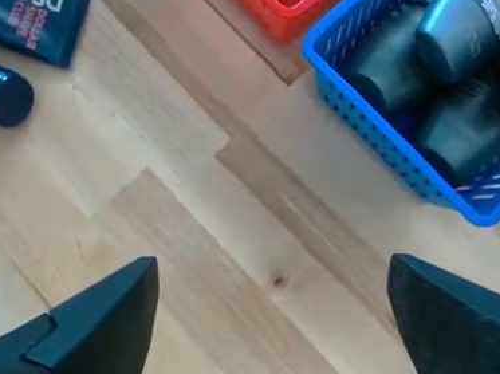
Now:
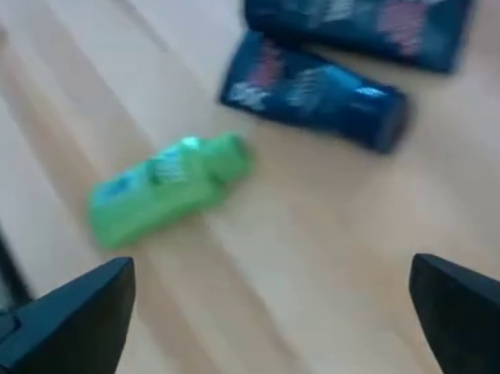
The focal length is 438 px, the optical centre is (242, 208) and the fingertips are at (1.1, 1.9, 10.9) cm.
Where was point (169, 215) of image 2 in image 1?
out of view
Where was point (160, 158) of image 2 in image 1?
out of view
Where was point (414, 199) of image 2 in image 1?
[36, 168]
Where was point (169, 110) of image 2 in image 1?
out of view
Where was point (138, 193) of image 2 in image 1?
out of view
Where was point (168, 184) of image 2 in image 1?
out of view
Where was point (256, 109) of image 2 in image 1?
out of view
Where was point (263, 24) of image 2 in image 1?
out of view
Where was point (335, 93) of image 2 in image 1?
out of view
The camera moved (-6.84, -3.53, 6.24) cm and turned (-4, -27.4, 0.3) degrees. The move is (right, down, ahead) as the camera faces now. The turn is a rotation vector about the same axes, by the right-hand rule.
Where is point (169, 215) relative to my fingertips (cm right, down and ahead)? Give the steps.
Same point in image 1: out of view, so can't triangulate
Depth by eye ≈ 23.1 cm
Right of the camera = (x - centre x) × depth / focal length = (169 - 242) × 23.1 / 438 = -3.9 cm
Down from the camera = (y - centre y) × depth / focal length = (215 - 208) × 23.1 / 438 = 0.4 cm
From the fingertips = (right, down, depth) - fingertips = (-3.9, 0.4, 23.1) - (1.1, 1.9, 10.9) = (-5.0, -1.5, 12.2) cm
Between the fingers? no
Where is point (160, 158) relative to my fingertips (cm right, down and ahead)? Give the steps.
Same point in image 1: out of view, so can't triangulate
Depth by eye ≈ 23.4 cm
Right of the camera = (x - centre x) × depth / focal length = (160 - 242) × 23.4 / 438 = -4.4 cm
Down from the camera = (y - centre y) × depth / focal length = (158 - 208) × 23.4 / 438 = -2.7 cm
From the fingertips = (right, down, depth) - fingertips = (-4.4, -2.7, 23.4) - (1.1, 1.9, 10.9) = (-5.5, -4.6, 12.5) cm
Between the fingers? no
